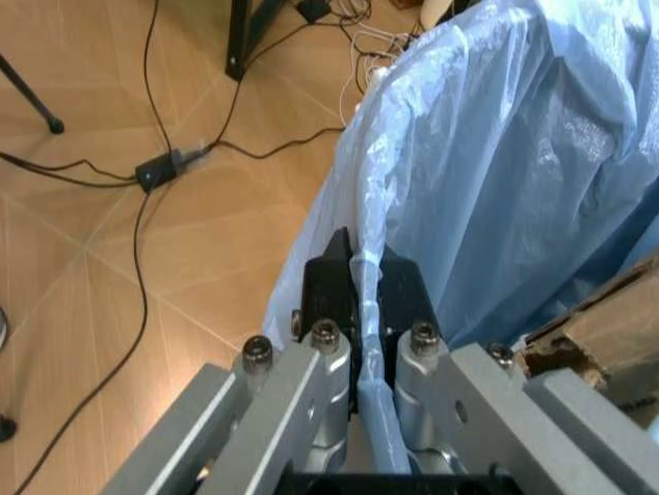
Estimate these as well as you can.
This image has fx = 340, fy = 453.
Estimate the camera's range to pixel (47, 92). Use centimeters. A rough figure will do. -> 92 cm
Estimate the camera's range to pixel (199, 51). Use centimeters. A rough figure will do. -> 118 cm
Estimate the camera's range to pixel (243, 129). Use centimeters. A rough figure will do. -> 111 cm
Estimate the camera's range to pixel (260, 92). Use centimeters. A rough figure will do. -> 120 cm
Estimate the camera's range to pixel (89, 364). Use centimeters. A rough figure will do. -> 71 cm
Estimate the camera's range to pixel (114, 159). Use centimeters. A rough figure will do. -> 91 cm
